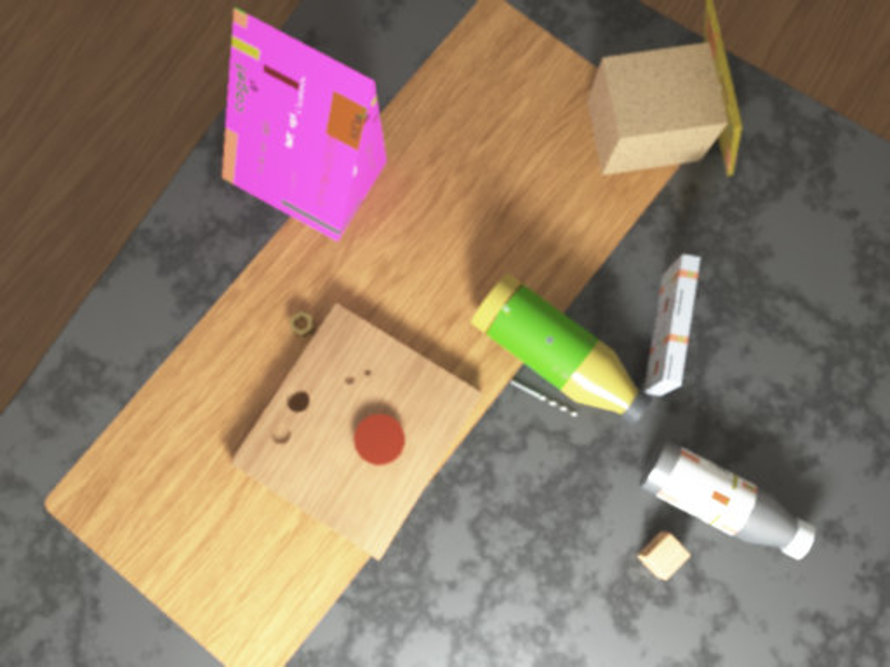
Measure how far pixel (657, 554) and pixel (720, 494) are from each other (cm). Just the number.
7.1
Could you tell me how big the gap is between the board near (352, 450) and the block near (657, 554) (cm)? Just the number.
18.4
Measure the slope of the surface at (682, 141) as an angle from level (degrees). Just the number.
90
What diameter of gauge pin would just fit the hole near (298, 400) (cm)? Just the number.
2.0
